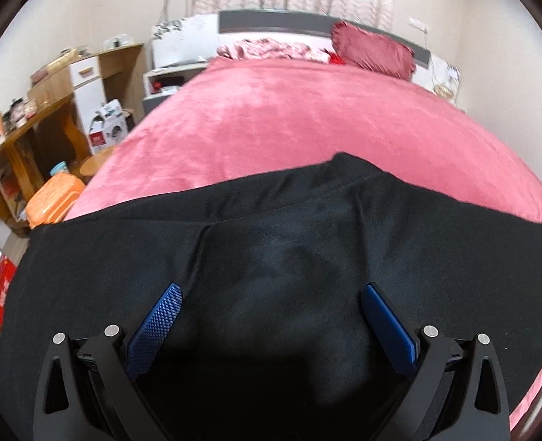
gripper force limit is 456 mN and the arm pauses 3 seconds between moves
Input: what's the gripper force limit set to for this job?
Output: it's set to 456 mN.
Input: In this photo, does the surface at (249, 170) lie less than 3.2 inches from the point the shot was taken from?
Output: nope
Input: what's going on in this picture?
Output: a gripper with two blue-padded fingers is held over a dark piece of fabric spread on a bed with a pink cover, with a cluttered wooden desk off to the left.
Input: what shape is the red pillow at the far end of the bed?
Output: it's roughly rectangular.
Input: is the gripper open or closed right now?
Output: it's open, with its two fingers spread apart.
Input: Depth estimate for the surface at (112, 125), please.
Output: Roughly 38.7 inches from the viewpoint.
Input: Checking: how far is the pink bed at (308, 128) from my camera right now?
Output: 10.4 inches from the camera.
